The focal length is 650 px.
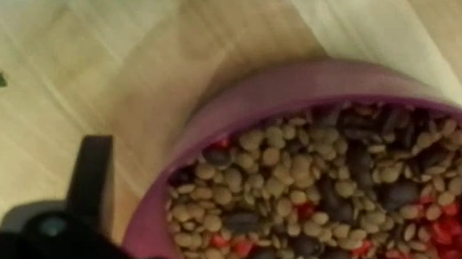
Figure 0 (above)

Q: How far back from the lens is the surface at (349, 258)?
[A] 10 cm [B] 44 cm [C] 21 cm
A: C
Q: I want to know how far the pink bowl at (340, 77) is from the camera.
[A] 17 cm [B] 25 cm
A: A
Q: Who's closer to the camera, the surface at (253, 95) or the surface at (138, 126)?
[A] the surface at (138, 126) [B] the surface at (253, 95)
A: B
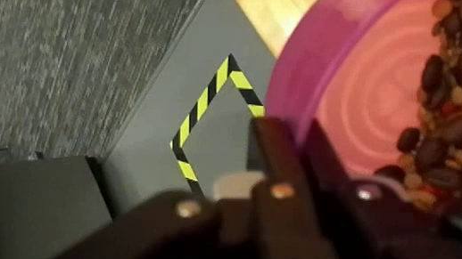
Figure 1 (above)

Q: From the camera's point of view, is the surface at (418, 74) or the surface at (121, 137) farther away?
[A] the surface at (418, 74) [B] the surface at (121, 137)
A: B
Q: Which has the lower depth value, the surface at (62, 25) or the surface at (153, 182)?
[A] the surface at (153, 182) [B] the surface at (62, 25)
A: A
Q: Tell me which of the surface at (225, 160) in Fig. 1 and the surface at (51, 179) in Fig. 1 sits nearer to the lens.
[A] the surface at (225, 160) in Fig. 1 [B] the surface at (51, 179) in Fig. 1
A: A
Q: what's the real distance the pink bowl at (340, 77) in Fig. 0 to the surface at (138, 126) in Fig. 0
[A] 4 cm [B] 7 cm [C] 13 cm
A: B
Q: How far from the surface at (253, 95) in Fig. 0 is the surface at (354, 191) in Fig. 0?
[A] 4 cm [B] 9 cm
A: A
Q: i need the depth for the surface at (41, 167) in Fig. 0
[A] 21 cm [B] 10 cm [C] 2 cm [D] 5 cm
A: A
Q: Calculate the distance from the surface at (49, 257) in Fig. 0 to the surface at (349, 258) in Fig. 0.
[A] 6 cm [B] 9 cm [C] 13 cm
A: C
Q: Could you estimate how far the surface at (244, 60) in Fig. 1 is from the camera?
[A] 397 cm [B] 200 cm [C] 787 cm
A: B
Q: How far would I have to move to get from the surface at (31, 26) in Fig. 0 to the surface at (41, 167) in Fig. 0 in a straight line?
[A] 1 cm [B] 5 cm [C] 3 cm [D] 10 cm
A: B
